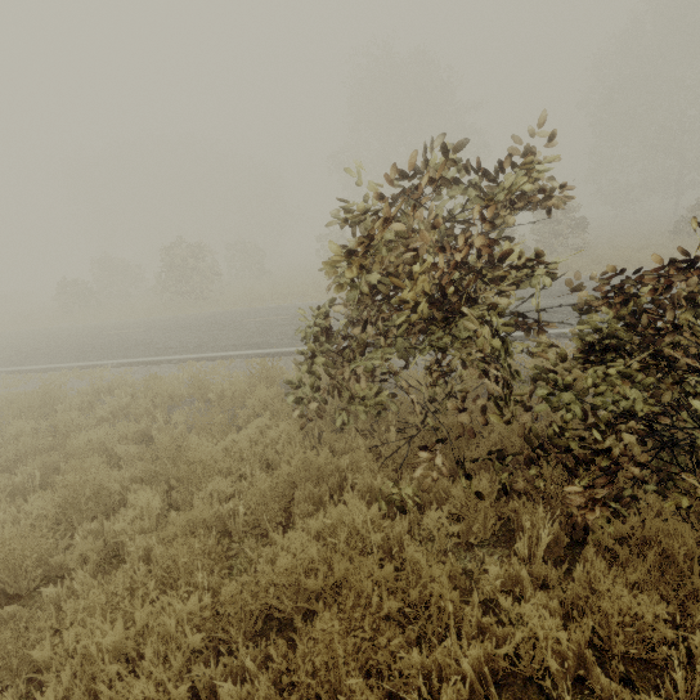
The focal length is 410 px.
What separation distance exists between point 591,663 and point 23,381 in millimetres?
13447

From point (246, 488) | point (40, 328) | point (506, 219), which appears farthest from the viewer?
point (40, 328)

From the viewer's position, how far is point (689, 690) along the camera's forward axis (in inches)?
96.7

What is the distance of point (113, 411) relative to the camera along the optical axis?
7.66 m

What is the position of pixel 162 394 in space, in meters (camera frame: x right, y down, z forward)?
(-3.33, 0.76, 7.40)

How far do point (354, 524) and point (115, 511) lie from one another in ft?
11.2

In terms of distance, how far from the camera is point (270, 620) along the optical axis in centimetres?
348

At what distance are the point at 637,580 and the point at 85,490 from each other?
539cm

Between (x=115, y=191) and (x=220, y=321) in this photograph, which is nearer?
(x=220, y=321)

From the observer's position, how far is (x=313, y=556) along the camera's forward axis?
351 cm

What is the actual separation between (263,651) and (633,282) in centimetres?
401

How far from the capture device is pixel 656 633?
2.67 m

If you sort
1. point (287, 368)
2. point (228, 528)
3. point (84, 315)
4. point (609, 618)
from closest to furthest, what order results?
point (609, 618) < point (228, 528) < point (287, 368) < point (84, 315)

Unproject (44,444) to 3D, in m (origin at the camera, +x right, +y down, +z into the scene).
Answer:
(-4.86, 1.48, 6.67)

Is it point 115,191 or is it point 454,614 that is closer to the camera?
point 454,614

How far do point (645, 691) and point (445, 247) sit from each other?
328cm

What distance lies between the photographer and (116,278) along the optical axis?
91.9ft

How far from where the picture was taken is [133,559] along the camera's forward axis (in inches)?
154

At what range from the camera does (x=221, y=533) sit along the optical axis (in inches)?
180

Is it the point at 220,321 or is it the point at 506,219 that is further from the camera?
the point at 220,321
